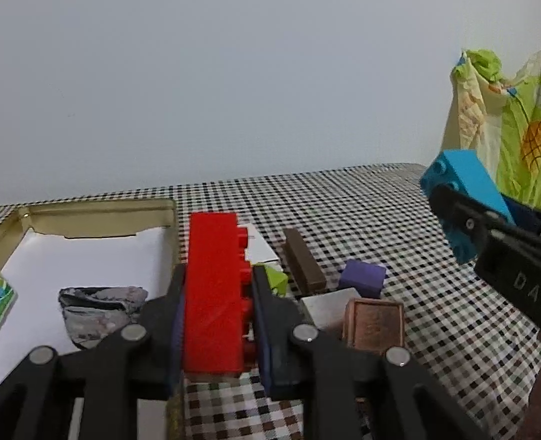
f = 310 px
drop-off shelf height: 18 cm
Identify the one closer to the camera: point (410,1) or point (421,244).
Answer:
point (421,244)
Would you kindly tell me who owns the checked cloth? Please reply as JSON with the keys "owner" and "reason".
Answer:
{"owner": null, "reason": "The photo does not show who owns the cloth."}
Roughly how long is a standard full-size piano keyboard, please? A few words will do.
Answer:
About 1.2 metres
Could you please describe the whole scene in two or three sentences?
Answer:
Several small blocks in different colours sit on a black-and-white checked cloth, with a pale wall behind. An open gold-coloured container with a pale inside stands on the left, and a brightly coloured, crumpled item is at the back right. Black gripper parts reach in from the edges.
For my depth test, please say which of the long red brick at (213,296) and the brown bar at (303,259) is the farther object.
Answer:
the brown bar
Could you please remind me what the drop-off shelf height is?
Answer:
The drop-off shelf height is 18 cm.
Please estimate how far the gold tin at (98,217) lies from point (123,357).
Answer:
about 28.4 centimeters
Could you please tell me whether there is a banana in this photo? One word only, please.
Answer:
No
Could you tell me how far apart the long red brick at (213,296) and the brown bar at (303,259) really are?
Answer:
about 18.2 centimeters
